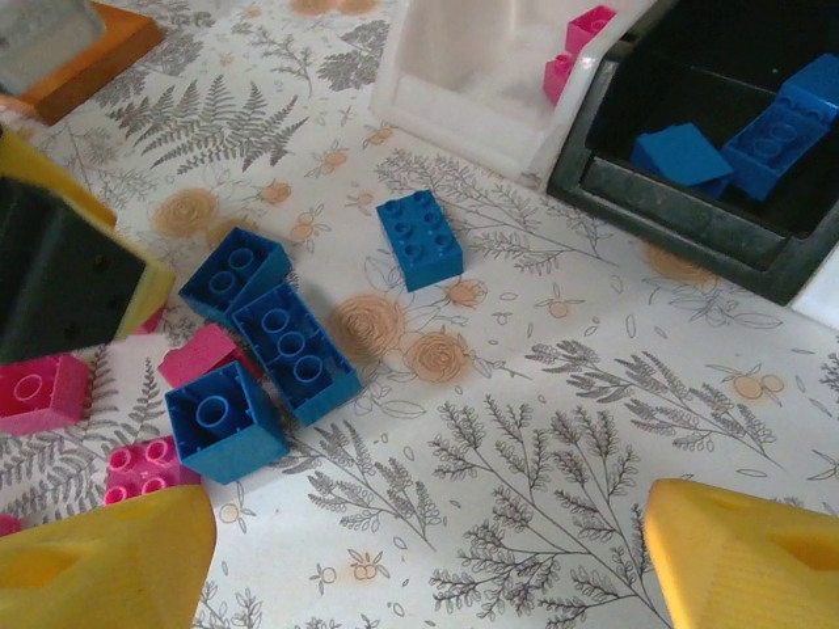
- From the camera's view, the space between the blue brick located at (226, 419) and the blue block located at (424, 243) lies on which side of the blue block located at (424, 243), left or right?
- Left
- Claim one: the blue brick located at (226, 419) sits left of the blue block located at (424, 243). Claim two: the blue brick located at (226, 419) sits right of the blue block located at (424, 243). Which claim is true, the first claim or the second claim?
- The first claim
